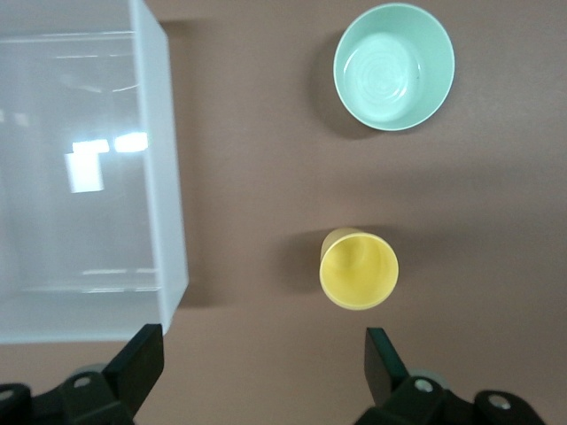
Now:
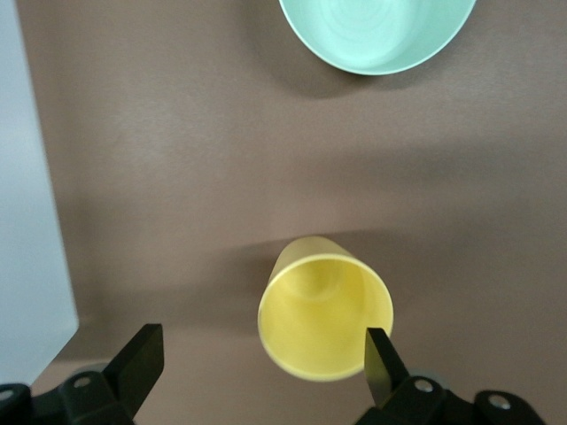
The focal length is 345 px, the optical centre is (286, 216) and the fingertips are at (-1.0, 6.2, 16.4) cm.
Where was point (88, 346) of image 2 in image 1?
[193, 299]
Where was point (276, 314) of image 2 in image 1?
[327, 275]
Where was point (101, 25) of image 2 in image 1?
[219, 92]
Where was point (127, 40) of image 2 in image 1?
[234, 101]
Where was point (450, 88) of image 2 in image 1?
[437, 135]
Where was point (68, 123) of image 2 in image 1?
[193, 151]
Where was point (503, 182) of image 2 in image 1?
[473, 195]
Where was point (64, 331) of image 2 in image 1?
[180, 289]
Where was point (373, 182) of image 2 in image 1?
[387, 193]
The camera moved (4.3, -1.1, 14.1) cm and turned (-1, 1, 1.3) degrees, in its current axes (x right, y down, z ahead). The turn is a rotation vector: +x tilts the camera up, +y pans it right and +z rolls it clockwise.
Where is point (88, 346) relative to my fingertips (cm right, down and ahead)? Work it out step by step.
Same point in image 1: (193, 299)
Lens distortion: small
Corrected for the turn = (193, 299) rotated by (1, -1, -1.3) degrees = (189, 295)
Parallax in x = 189 - 88 = 101 px
Pixels from centre = 189 - 286 = -97 px
Depth = (focal length × move right - pixels from centre × move ahead) / parallax = (345 × 4.3 - (-97) × 14.1) / 101 = (1483.5 - (-1367.7)) / 101 = 2851.2 / 101 = 28.2 cm
Right of the camera ≈ -16.4 cm
Down from the camera ≈ 10.8 cm
Offset = (right, down, depth) - fingertips = (-16.4, 10.8, 28.2) - (-1.0, 6.2, 16.4) = (-15.4, 4.6, 11.8) cm
Would closing now pinch that exact spot? no
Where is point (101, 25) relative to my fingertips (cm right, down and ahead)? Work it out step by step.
Same point in image 1: (219, 92)
Lens distortion: small
Corrected for the turn = (219, 92) rotated by (1, -1, -1.3) degrees = (209, 86)
Parallax in x = 209 - 101 = 108 px
Pixels from centre = 209 - 286 = -77 px
Depth = (focal length × move right - pixels from centre × move ahead) / parallax = (345 × 4.3 - (-77) × 14.1) / 108 = (1483.5 - (-1085.7)) / 108 = 2569.2 / 108 = 23.8 cm
Right of the camera ≈ -12.9 cm
Down from the camera ≈ -13.4 cm
Offset = (right, down, depth) - fingertips = (-12.9, -13.4, 23.8) - (-1.0, 6.2, 16.4) = (-11.9, -19.6, 7.4) cm
Would closing now pinch that exact spot? no
